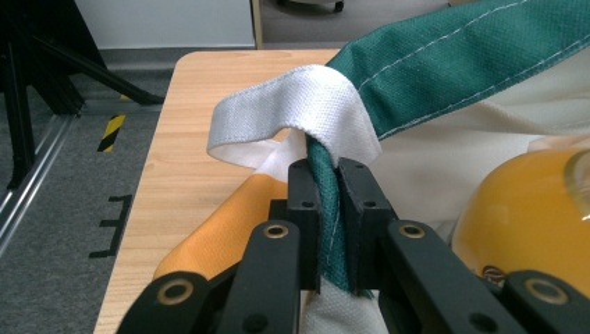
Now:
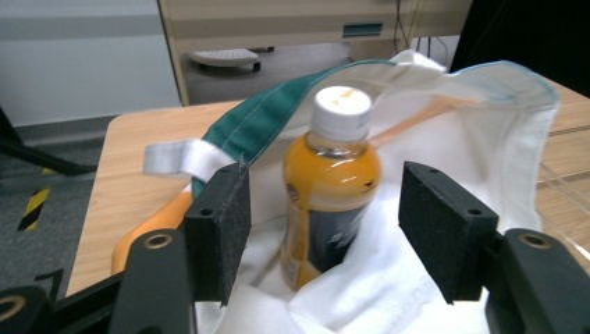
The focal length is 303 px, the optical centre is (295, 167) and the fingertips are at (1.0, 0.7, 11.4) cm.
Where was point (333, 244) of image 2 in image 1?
out of view
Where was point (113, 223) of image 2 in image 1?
[170, 199]
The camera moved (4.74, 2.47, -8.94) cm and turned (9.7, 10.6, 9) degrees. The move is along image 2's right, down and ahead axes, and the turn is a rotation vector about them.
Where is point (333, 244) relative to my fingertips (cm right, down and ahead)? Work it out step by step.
Match in image 1: out of view, so can't triangulate
Depth by eye ≈ 19.8 cm
Right of the camera = (x - centre x) * depth / focal length = (333 - 295) * 19.8 / 303 = 2.5 cm
Down from the camera = (y - centre y) * depth / focal length = (244 - 167) * 19.8 / 303 = 5.0 cm
From the fingertips = (right, down, depth) - fingertips = (2.5, 5.0, 19.8) - (1.0, 0.7, 11.4) = (1.5, 4.3, 8.4) cm
Is that point where the fingertips would close? no
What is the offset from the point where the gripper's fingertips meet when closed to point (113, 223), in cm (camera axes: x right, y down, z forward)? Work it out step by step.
Match in image 1: (170, 199)
Lens distortion: small
Corrected for the turn = (170, 199) rotated by (-9.7, -10.6, -9) degrees = (103, 286)
Shift in y = 286 - 223 = 63 px
Pixels from centre = 286 - 167 = 119 px
Depth = (focal length * move down - pixels from centre * move ahead) / shift = (303 * 2.47 - 119 * (-8.94)) / 63 = (748.41 - (-1063.86)) / 63 = 1812.27 / 63 = 28.8 cm
Right of the camera ≈ -17.5 cm
Down from the camera ≈ 5.4 cm
From the fingertips = (right, down, depth) - fingertips = (-17.5, 5.4, 28.8) - (1.0, 0.7, 11.4) = (-18.5, 4.7, 17.4) cm
Is that point where the fingertips would close? no
